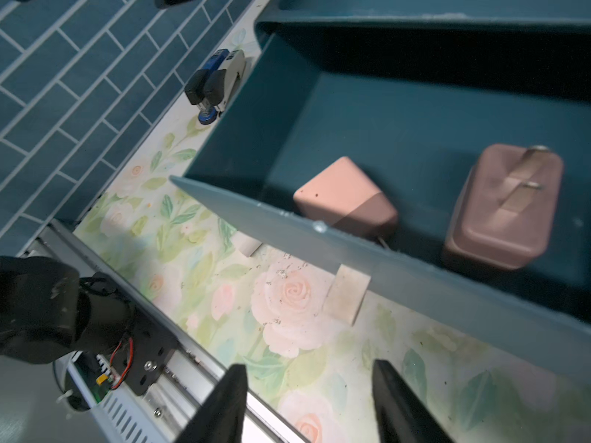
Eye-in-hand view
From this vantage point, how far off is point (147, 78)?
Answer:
about 57.3 cm
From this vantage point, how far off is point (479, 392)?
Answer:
about 21.8 cm
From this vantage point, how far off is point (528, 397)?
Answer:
about 20.8 cm
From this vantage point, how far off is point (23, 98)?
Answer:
about 44.2 cm
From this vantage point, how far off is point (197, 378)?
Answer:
about 30.4 cm
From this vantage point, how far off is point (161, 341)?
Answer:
about 32.8 cm
